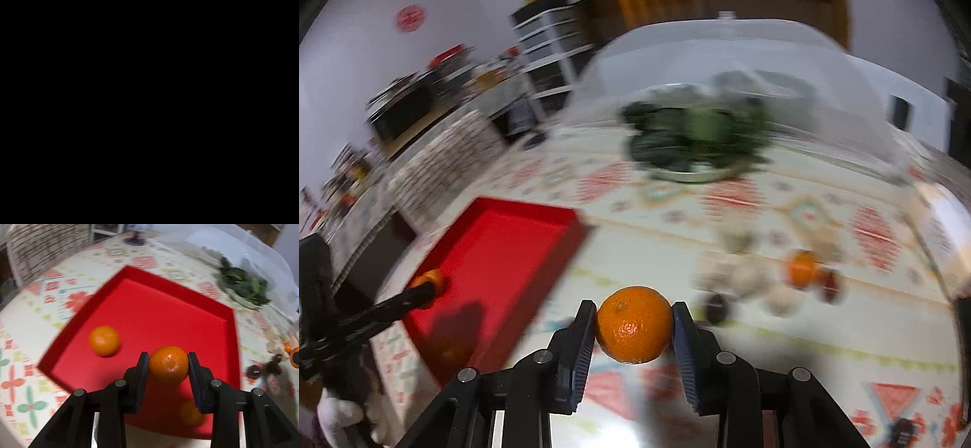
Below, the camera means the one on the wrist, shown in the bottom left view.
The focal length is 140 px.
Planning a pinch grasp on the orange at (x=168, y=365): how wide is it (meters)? 0.031 m
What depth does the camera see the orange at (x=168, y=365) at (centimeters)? 10.3 cm
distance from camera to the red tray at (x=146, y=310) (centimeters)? 23.5 cm
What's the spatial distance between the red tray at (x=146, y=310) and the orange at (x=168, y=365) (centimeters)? 14.6 cm
